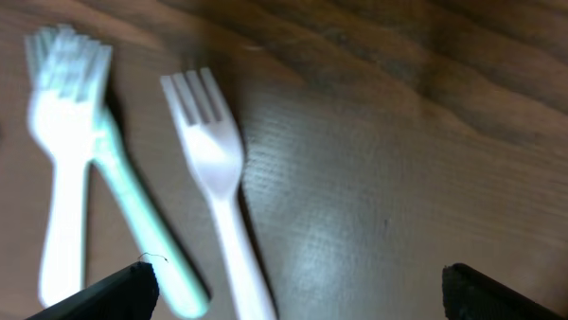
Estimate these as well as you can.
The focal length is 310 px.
Prompt: how far is the white fork seen at (218, 190) in front of gripper along the direction its pointing
Report lengths in cm.
Response: 5.6 cm

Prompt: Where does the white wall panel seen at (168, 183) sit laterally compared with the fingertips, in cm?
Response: white wall panel not visible

